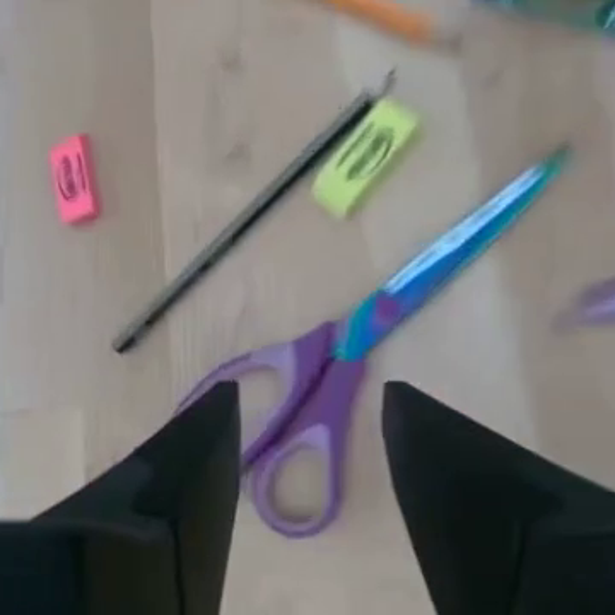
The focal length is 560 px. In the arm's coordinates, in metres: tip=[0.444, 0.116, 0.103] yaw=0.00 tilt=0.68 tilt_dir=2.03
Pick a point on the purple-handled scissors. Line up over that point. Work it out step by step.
Purple-handled scissors: pixel (354, 369)
Where the gripper would land: (389, 429)
Gap right in the picture ≈ -0.011 m
Gap up in the picture ≈ 0.023 m
Picture right, in the arm's axes = (cos(yaw), sin(yaw)) = (cos(0.00), sin(0.00)) = (1.000, 0.000)
Picture up, in the arm's axes = (-sin(yaw), cos(yaw)) = (0.000, 1.000)
Move = gap right × picture right + gap up × picture up = -0.011 × (1.000, 0.000) + 0.023 × (0.000, 1.000) = (-0.011, 0.023) m
New position = tip + move = (0.444, 0.116) + (-0.011, 0.023) = (0.433, 0.139) m
Distance to move = √((-0.011)² + 0.023²) = 0.025 m
Already lined up (within 0.02 m)? 0.025 ≥ 0.02, so no
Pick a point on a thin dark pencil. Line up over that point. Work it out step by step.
Thin dark pencil: pixel (245, 222)
Where the gripper would land: (389, 429)
Gap right in the picture ≈ -0.056 m
Gap up in the picture ≈ 0.090 m
Picture right, in the arm's axes = (cos(yaw), sin(yaw)) = (cos(0.00), sin(0.00)) = (1.000, 0.000)
Picture up, in the arm's axes = (-sin(yaw), cos(yaw)) = (0.000, 1.000)
Move = gap right × picture right + gap up × picture up = -0.056 × (1.000, 0.000) + 0.090 × (0.000, 1.000) = (-0.056, 0.090) m
New position = tip + move = (0.444, 0.116) + (-0.056, 0.090) = (0.388, 0.206) m
Distance to move = √((-0.056)² + 0.090²) = 0.106 m
Already lined up (within 0.02 m)? 0.106 ≥ 0.02, so no
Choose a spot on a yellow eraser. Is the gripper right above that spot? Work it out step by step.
Yellow eraser: pixel (364, 158)
Where the gripper would land: (389, 429)
Gap right in the picture ≈ -0.002 m
Gap up in the picture ≈ 0.109 m
Picture right, in the arm's axes = (cos(yaw), sin(yaw)) = (cos(0.00), sin(0.00)) = (1.000, 0.000)
Picture up, in the arm's axes = (-sin(yaw), cos(yaw)) = (0.000, 1.000)
Move = gap right × picture right + gap up × picture up = -0.002 × (1.000, 0.000) + 0.109 × (0.000, 1.000) = (-0.002, 0.109) m
New position = tip + move = (0.444, 0.116) + (-0.002, 0.109) = (0.442, 0.225) m
Distance to move = √((-0.002)² + 0.109²) = 0.109 m
Lined up (within 0.02 m)? 0.109 ≥ 0.02, so no
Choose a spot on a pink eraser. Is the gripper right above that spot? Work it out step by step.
Pink eraser: pixel (70, 180)
Where the gripper would land: (389, 429)
Gap right in the picture ≈ -0.147 m
Gap up in the picture ≈ 0.124 m
Picture right, in the arm's axes = (cos(yaw), sin(yaw)) = (cos(0.00), sin(0.00)) = (1.000, 0.000)
Picture up, in the arm's axes = (-sin(yaw), cos(yaw)) = (0.000, 1.000)
Move = gap right × picture right + gap up × picture up = -0.147 × (1.000, 0.000) + 0.124 × (0.000, 1.000) = (-0.147, 0.124) m
New position = tip + move = (0.444, 0.116) + (-0.147, 0.124) = (0.297, 0.240) m
Distance to move = √((-0.147)² + 0.124²) = 0.192 m
Lined up (within 0.02 m)? 0.192 ≥ 0.02, so no
